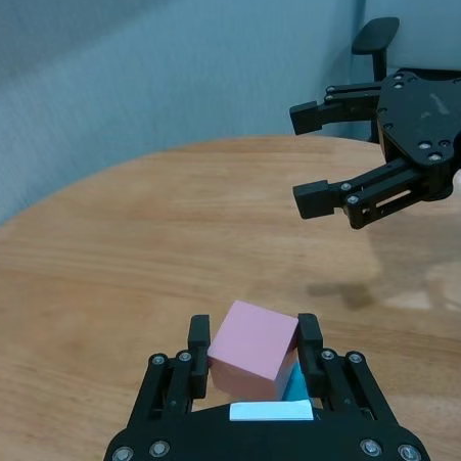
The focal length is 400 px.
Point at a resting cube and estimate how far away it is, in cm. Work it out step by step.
Pixel: (251, 356)
Edges: (238, 396), (266, 309)
Size in the image = sqrt((266 - 238)^2 + (396 - 309)^2) = 91 px
Real size: about 4.0 cm
Depth = focal length * real size / size in the image = 400 * 4.0 / 91 = 17.6 cm
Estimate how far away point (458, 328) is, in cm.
25.2
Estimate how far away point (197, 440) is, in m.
0.098
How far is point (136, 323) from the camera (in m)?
0.302
